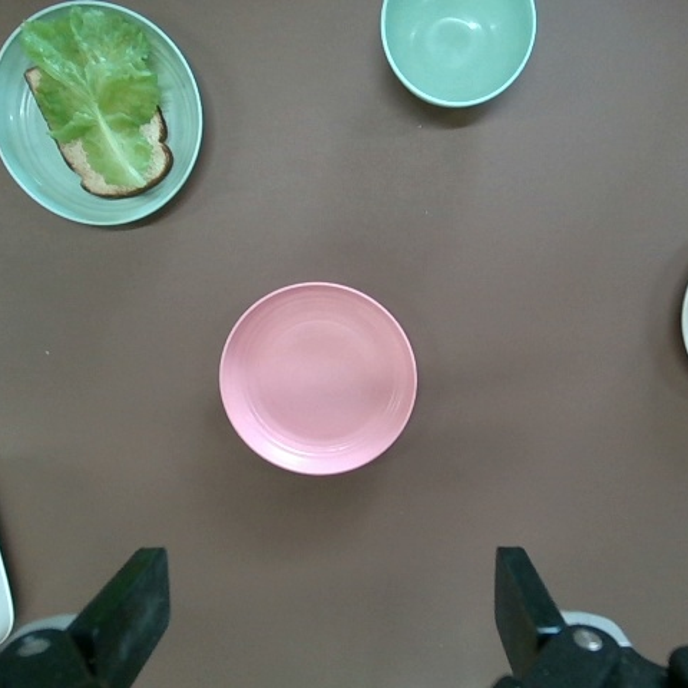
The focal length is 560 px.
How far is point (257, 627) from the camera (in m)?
0.633
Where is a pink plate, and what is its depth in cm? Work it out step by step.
Location: (318, 377)
Edges: (220, 379), (417, 379)
Size in the image = 417 - 220 = 197 px
Physical size: about 20.0 cm
Distance = focal length * physical size / size in the image = 560 * 20.0 / 197 = 56.9 cm
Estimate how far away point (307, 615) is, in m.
0.631
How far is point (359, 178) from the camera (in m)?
0.551
